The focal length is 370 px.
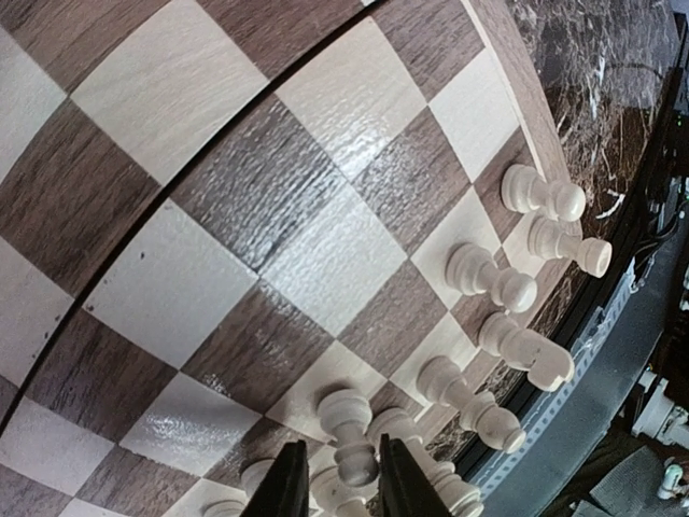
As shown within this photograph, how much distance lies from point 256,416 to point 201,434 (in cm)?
1.7

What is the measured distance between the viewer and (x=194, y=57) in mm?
61

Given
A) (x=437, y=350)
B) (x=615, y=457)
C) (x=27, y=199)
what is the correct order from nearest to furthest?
(x=27, y=199)
(x=437, y=350)
(x=615, y=457)

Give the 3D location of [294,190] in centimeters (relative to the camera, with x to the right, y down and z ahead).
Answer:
(-0.9, -1.5, 8.1)

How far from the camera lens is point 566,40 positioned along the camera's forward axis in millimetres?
144

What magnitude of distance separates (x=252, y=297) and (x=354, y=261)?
2.8cm

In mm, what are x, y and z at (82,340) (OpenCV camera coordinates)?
(-56, 18, 68)

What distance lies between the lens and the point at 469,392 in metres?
0.112

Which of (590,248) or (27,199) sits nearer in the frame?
(27,199)

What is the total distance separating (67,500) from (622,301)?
417mm

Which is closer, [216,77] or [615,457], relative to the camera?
[216,77]

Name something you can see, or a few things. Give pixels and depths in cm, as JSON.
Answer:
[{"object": "upright cream pawn", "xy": [350, 414], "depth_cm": 9.9}]

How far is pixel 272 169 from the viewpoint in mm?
77

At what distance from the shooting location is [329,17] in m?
0.070

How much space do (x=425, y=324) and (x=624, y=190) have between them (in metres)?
0.236

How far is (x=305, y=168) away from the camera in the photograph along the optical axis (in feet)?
0.263

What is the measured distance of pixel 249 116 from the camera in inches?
2.78

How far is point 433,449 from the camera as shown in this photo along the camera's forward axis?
0.197m
